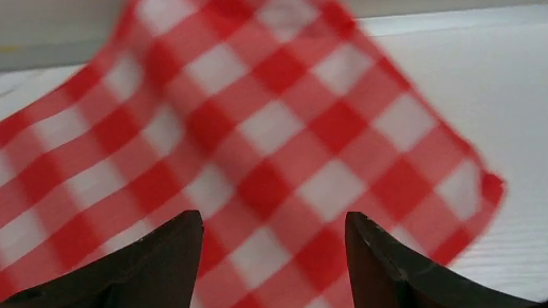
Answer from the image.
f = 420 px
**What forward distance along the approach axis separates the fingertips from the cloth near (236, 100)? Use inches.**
roughly 6.3in

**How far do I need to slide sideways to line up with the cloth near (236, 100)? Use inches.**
1.5in to the left

